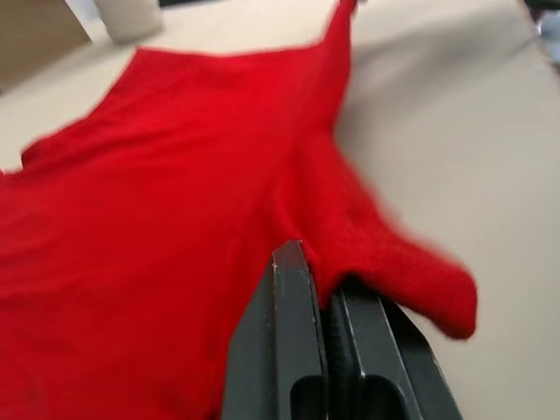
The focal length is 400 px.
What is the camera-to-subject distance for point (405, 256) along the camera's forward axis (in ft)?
0.243

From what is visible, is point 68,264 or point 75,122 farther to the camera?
point 75,122

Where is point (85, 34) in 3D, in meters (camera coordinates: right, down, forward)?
(-0.342, -0.308, 0.688)

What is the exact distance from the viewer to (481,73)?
0.311 meters

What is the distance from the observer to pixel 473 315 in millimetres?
71

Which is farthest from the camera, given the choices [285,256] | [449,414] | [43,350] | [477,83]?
[477,83]

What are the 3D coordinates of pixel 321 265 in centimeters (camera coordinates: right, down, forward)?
(0.8, 1.0, 7.5)

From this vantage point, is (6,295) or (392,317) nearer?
(392,317)

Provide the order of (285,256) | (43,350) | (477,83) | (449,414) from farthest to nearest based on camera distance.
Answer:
(477,83)
(43,350)
(285,256)
(449,414)

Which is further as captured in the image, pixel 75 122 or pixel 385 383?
pixel 75 122

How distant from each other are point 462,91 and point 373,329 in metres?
0.280

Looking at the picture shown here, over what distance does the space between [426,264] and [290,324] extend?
2.8 centimetres

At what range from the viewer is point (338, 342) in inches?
2.52

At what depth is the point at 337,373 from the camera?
6.3cm

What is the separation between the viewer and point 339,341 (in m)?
0.064

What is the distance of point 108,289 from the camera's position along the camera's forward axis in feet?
0.632

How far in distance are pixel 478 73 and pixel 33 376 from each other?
346 mm

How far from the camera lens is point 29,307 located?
0.194m

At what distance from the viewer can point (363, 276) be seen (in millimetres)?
69

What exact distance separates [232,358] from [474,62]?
0.343m

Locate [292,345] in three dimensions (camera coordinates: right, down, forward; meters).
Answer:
(0.002, 0.020, 0.059)

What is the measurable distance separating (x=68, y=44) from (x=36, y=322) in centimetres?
63.4
